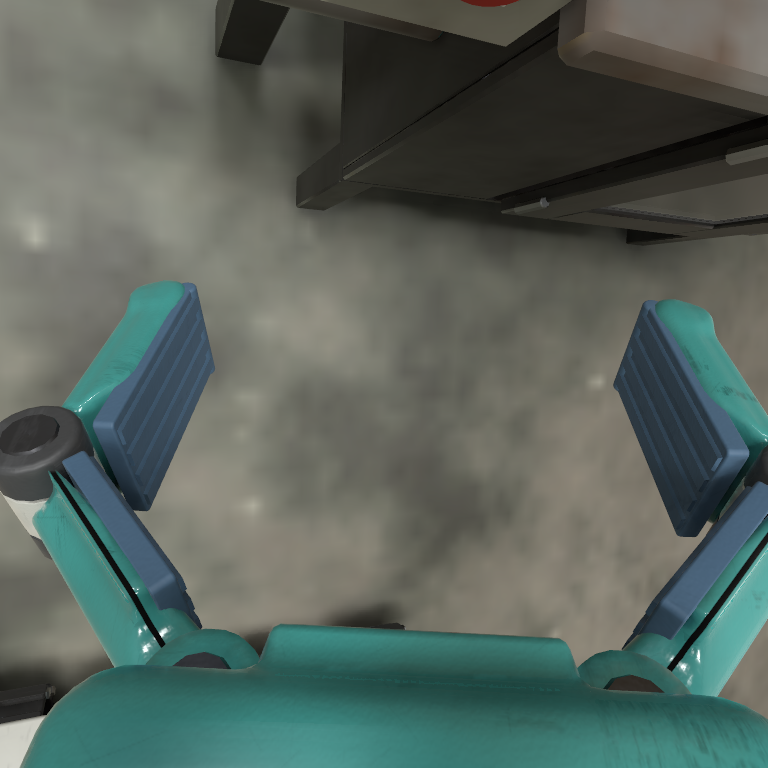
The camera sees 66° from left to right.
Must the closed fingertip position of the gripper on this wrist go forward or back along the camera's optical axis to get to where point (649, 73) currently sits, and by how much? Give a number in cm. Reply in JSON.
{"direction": "forward", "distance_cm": 5.2}

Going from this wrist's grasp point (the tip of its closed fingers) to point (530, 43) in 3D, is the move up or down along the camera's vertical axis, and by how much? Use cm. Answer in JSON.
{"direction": "up", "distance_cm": 14.4}

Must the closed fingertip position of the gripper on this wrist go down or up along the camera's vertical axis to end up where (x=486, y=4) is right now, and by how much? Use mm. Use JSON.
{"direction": "up", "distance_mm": 86}

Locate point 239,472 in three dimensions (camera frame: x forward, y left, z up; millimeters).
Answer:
(700, 172, -105)

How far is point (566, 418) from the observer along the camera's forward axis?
0.876 m

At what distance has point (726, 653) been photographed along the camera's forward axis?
77 mm

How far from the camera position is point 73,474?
88 mm

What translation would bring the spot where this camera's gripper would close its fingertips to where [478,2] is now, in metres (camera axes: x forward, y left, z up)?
(0.015, -0.017, 0.086)

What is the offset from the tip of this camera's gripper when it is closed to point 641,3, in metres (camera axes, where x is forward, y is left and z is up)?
(0.037, -0.068, 0.100)

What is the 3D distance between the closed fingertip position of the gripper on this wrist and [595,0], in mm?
117

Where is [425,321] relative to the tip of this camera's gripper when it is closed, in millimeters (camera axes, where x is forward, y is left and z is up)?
(632, -47, 70)

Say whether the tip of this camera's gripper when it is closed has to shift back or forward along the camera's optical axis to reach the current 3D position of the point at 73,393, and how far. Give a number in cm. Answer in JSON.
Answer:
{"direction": "back", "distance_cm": 3.4}

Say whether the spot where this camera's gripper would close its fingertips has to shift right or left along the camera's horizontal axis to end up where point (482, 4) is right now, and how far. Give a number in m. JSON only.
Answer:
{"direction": "right", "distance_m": 0.018}

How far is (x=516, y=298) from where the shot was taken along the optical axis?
0.816 m

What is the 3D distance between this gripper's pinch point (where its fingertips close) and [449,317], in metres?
0.654

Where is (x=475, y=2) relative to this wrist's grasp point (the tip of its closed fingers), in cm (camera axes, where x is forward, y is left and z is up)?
(1.6, -1.6, 8.6)

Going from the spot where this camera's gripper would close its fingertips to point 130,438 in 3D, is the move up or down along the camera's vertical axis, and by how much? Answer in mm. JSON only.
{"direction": "down", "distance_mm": 21}
